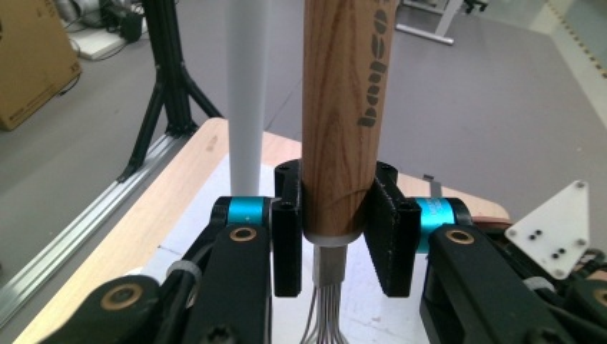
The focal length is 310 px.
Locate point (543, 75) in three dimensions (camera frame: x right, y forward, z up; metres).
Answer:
(1.950, 2.507, 0.789)

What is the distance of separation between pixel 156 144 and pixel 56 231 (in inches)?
20.72

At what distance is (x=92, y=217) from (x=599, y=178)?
246.4cm

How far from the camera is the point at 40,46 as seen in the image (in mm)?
1465

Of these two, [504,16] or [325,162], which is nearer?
[325,162]

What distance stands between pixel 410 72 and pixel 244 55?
2284mm

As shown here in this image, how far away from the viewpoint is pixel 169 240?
1.360 ft

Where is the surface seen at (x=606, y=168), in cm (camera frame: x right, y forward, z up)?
(171.8, 175.4, 2.2)

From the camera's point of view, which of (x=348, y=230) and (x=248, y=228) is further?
(x=348, y=230)

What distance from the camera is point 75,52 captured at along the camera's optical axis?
167.1 centimetres

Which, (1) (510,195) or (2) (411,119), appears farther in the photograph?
(2) (411,119)

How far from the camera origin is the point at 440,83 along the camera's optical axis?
2.147 metres

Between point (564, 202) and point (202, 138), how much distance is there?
0.532 metres

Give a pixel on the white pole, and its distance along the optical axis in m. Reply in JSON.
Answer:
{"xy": [246, 93], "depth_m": 0.160}

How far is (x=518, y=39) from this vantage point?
9.922ft

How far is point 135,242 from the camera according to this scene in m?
0.416

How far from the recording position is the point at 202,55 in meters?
1.992

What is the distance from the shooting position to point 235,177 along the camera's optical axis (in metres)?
0.206
